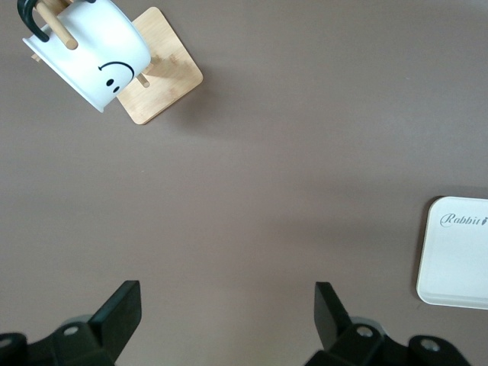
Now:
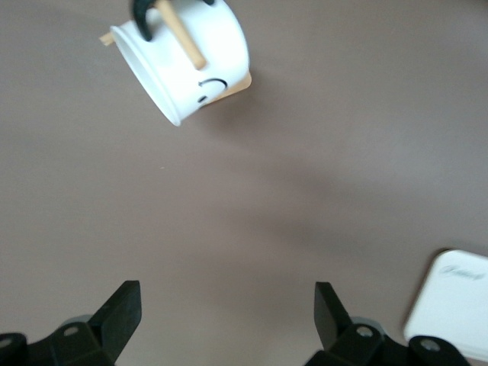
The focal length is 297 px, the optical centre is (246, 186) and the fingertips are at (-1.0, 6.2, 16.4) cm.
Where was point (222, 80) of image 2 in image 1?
[123, 63]
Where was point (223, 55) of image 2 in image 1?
[113, 40]
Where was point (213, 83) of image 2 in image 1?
[114, 66]
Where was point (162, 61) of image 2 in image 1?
[62, 57]
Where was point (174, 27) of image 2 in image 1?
[49, 21]
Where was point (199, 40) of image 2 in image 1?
[86, 31]
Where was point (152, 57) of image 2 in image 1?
[52, 55]
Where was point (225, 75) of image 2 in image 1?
[124, 58]
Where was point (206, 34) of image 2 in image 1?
[92, 26]
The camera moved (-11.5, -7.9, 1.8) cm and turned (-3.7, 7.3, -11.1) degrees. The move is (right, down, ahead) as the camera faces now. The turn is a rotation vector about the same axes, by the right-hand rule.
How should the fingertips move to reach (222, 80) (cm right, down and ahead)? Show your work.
In image 1: (123, 63)
Lens distortion: small
With the camera's turn undone = (123, 63) rotated by (3.7, -7.3, 11.1) degrees = (102, 4)
Parallax in x = 102 − 222 = -120 px
Pixels from centre = 102 − 246 = -144 px
Depth = (focal length × move right − pixels from centre × move ahead) ÷ parallax = (297 × (-11.5) − (-144) × 1.8) ÷ (-120) = (-3415.5 − (-259.2)) ÷ (-120) = -3156.3 ÷ (-120) = 26.3 cm
Right of the camera = (x − centre x) × depth ÷ focal length = (222 − 246) × 26.3 ÷ 297 = -2.1 cm
Down from the camera = (y − centre y) × depth ÷ focal length = (80 − 186) × 26.3 ÷ 297 = -9.4 cm
Offset = (right, down, depth) − fingertips = (-2.1, -9.4, 26.3) − (-1.0, 6.2, 16.4) = (-1.1, -15.6, 9.9) cm
Is that point where the fingertips would close? no
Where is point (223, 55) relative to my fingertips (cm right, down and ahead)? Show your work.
In image 1: (113, 40)
Lens distortion: small
With the camera's turn undone = (113, 40) rotated by (3.7, -7.3, 11.1) degrees = (95, -25)
Parallax in x = 95 − 223 = -128 px
Pixels from centre = 95 − 246 = -151 px
Depth = (focal length × move right − pixels from centre × move ahead) ÷ parallax = (297 × (-11.5) − (-151) × 1.8) ÷ (-128) = (-3415.5 − (-271.8)) ÷ (-128) = -3143.7 ÷ (-128) = 24.6 cm
Right of the camera = (x − centre x) × depth ÷ focal length = (223 − 246) × 24.6 ÷ 297 = -1.9 cm
Down from the camera = (y − centre y) × depth ÷ focal length = (55 − 186) × 24.6 ÷ 297 = -10.9 cm
Offset = (right, down, depth) − fingertips = (-1.9, -10.9, 24.6) − (-1.0, 6.2, 16.4) = (-0.9, -17.1, 8.2) cm
Is that point where the fingertips would close? no
